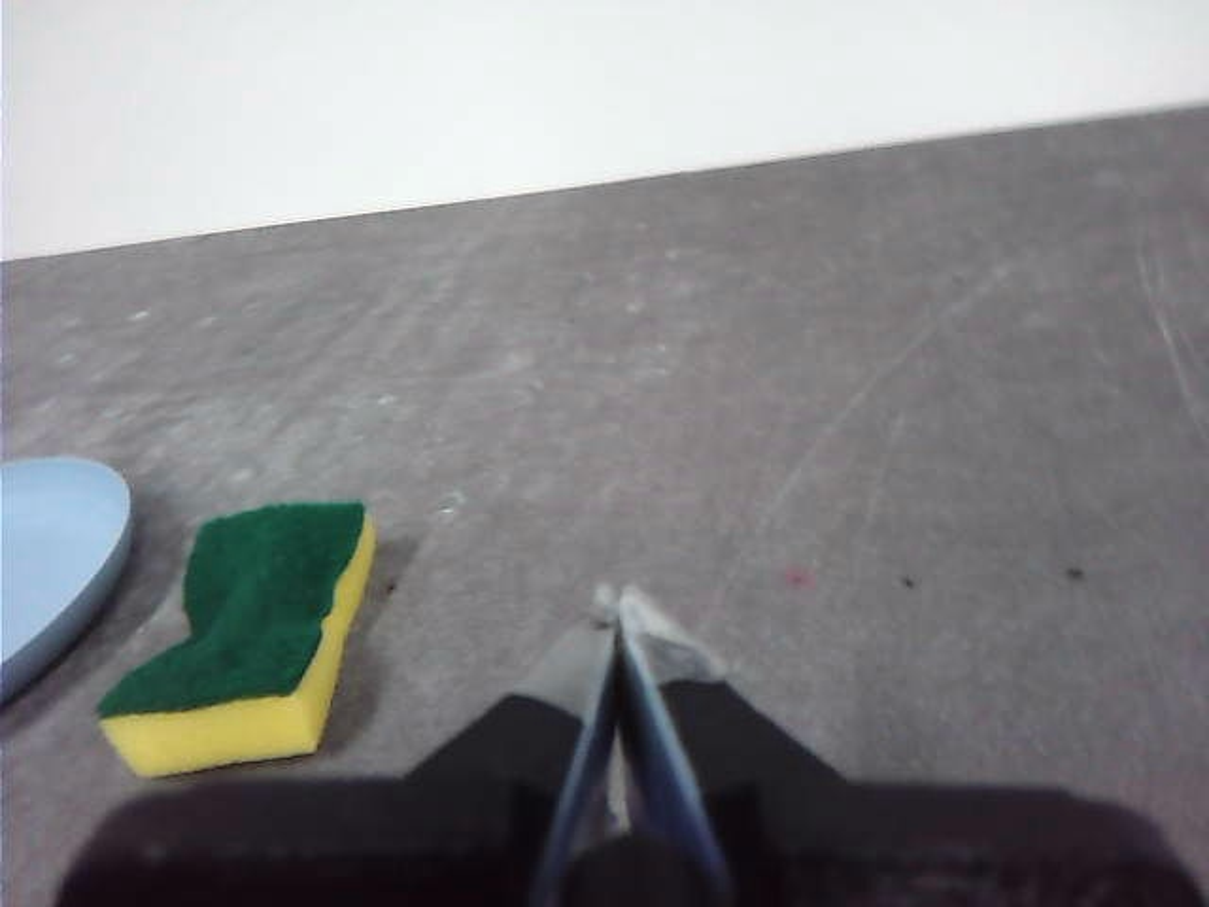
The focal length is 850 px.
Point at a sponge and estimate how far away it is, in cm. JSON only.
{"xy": [274, 577], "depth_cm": 30.5}
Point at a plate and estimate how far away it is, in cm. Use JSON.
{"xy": [65, 505], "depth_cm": 41.8}
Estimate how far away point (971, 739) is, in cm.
24.0
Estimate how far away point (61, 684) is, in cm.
32.8
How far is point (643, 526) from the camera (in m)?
0.35
